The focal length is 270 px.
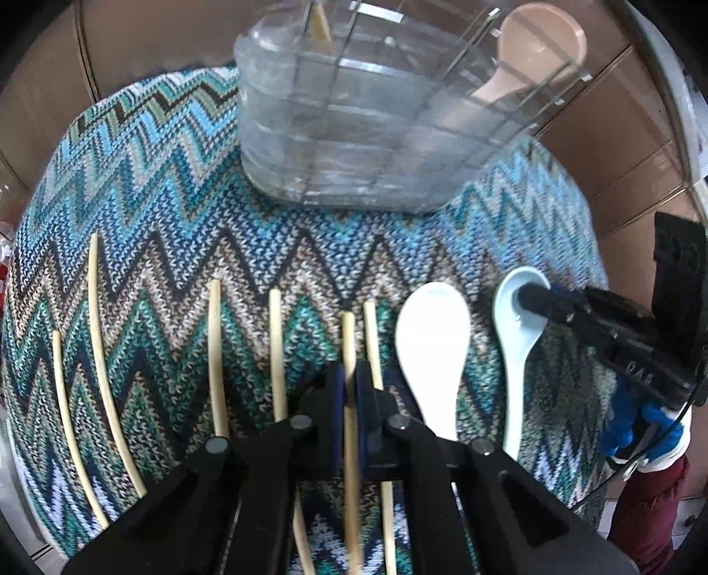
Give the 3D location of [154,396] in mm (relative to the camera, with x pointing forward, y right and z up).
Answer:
(97, -92, -46)

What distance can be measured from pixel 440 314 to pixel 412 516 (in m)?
0.102

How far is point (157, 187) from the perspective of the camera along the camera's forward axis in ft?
0.400

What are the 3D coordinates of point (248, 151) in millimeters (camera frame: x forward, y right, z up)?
(112, -50, 71)

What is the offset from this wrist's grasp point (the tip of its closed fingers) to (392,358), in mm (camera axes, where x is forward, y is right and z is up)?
(4, 21, 4)

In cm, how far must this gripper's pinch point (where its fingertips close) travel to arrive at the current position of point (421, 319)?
4.3

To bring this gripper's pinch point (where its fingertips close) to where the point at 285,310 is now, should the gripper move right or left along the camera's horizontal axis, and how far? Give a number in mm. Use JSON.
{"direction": "left", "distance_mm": 31}

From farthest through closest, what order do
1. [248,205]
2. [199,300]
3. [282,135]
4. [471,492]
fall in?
[248,205], [199,300], [282,135], [471,492]

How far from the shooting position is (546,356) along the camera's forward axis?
6.62 inches

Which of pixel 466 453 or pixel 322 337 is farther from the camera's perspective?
pixel 322 337

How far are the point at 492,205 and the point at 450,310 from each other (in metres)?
0.119

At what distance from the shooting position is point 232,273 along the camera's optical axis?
0.124 m

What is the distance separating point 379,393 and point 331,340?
0.134 feet

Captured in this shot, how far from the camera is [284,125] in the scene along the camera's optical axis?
0.086m

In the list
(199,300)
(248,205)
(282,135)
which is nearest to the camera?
(282,135)

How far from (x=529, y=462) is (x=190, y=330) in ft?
0.768

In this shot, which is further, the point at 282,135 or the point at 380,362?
the point at 380,362

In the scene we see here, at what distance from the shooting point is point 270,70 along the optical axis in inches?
2.47

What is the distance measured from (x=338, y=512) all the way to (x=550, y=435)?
6.77 inches

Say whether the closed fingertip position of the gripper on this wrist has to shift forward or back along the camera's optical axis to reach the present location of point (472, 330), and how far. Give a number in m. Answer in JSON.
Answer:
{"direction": "forward", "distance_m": 0.022}

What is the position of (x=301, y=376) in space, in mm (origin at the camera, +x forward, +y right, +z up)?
(120, -23, -36)

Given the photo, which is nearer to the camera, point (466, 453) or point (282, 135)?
point (466, 453)

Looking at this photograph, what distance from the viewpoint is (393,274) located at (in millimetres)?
147

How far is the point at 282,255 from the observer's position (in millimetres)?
133

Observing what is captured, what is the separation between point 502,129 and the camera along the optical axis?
0.289 ft

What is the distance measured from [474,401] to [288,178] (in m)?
0.158

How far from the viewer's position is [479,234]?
177 mm
